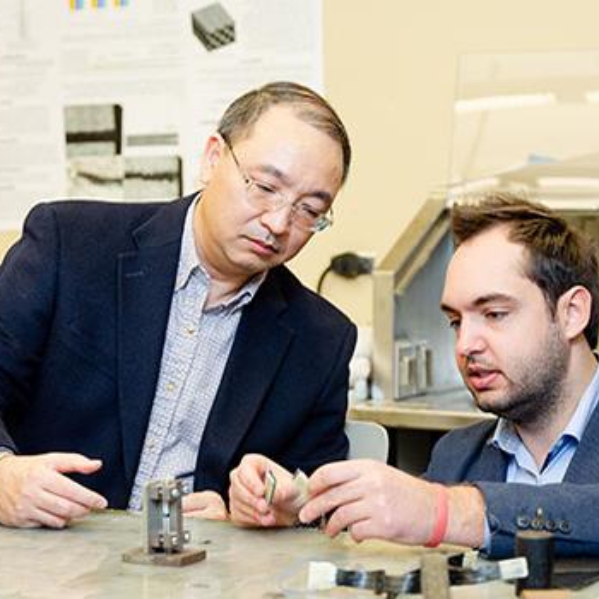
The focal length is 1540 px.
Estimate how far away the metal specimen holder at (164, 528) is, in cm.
136.0
